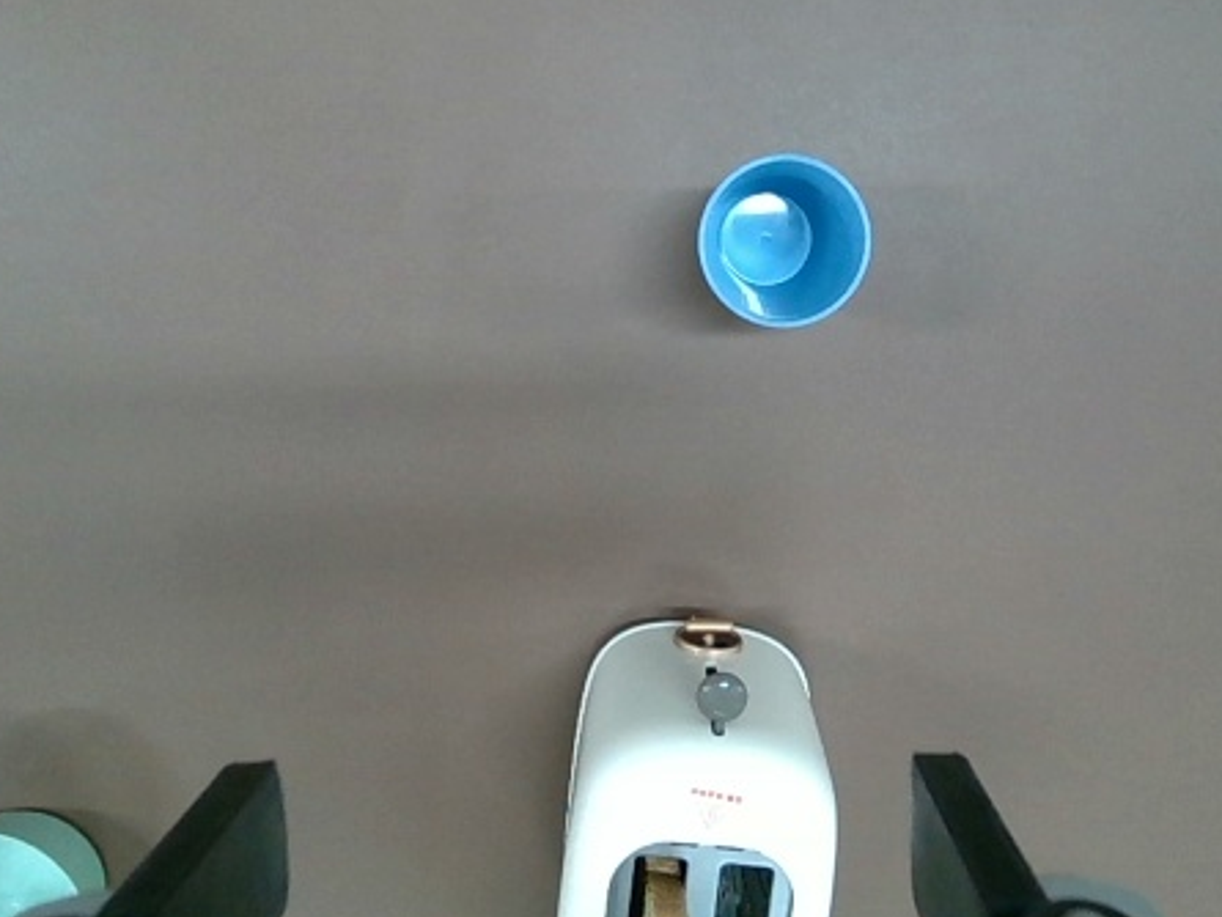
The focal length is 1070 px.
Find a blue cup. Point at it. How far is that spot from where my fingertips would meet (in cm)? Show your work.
Where the fingertips would meet: pixel (598, 775), depth: about 16.4 cm
Blue cup: pixel (786, 221), depth: about 60.6 cm
Ahead = object depth - fingertip depth = 60.6 - 16.4 = 44.2 cm
Right of the fingertips: about 7.8 cm
Down from the fingertips: about -15.5 cm
Total distance = sqrt(ahead^2 + right^2 + down^2) = sqrt(44.2^2 + 7.8^2 + (-15.5)^2) = 47.5 cm
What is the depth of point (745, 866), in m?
0.51
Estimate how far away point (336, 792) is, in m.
0.67
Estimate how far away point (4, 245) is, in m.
0.62
